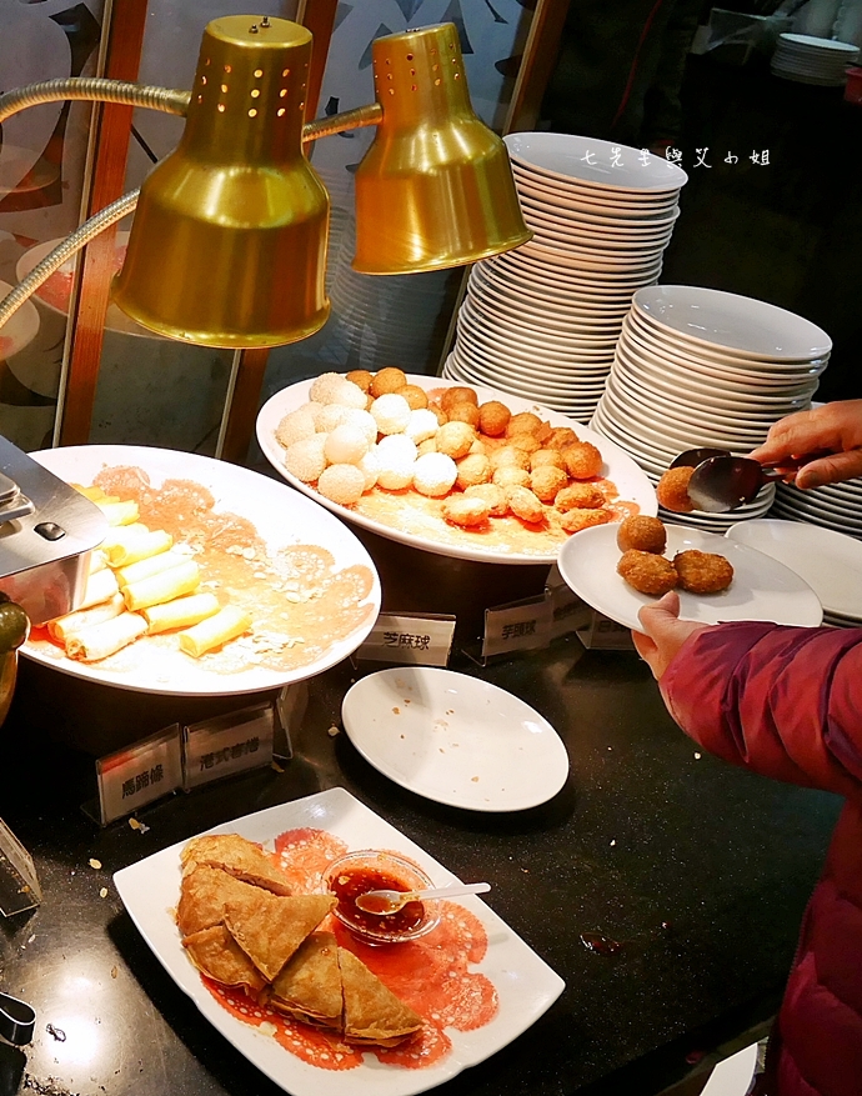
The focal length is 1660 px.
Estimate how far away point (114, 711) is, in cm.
127.2
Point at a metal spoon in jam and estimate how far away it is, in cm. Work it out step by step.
Pixel: (404, 897)
Endpoints: (356, 905), (490, 885)
Span in pixels = √((490 − 356)² + (905 − 885)²) = 135 px
Physical span ≈ 9.4 cm
Distance from the camera = focal length × physical span / span in pixels = 1660 × 9.4 / 135 = 115.6 cm
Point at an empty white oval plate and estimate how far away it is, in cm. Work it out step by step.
Pixel: (454, 739)
Endpoints: (344, 699), (566, 776)
Span in pixels = √((566 − 344)² + (776 − 699)²) = 235 px
Physical span ≈ 18.8 cm
Distance from the camera = focal length × physical span / span in pixels = 1660 × 18.8 / 235 = 132.8 cm
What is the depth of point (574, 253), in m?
1.705
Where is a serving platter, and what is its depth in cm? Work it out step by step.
Pixel: (422, 510)
Endpoints: (272, 465), (655, 510)
Span in pixels = √((655 − 272)² + (510 − 465)²) = 386 px
Physical span ≈ 34.7 cm
Distance from the camera = focal length × physical span / span in pixels = 1660 × 34.7 / 386 = 149.2 cm
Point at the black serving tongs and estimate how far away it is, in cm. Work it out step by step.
Pixel: (730, 478)
Endpoints: (672, 468), (820, 454)
Span in pixels = √((820 − 672)² + (468 − 454)²) = 149 px
Physical span ≈ 13.1 cm
Distance from the camera = focal length × physical span / span in pixels = 1660 × 13.1 / 149 = 145.9 cm
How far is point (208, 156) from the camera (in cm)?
92.7
